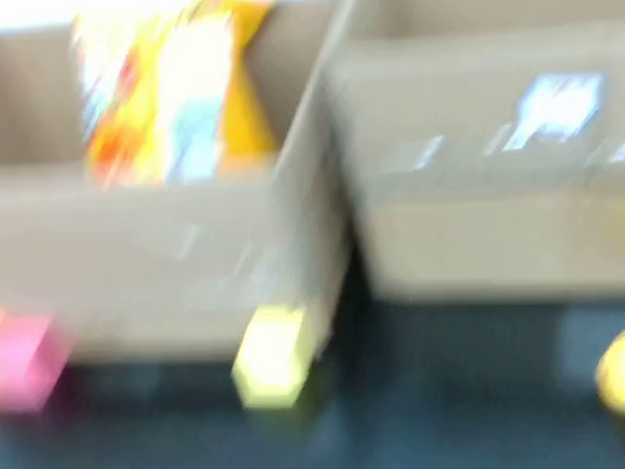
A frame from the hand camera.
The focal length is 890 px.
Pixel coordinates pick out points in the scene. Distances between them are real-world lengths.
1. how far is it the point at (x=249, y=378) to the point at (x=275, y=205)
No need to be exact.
about 128 mm
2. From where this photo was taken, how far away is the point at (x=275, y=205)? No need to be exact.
about 542 mm
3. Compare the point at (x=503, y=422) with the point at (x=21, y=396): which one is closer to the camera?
the point at (x=503, y=422)
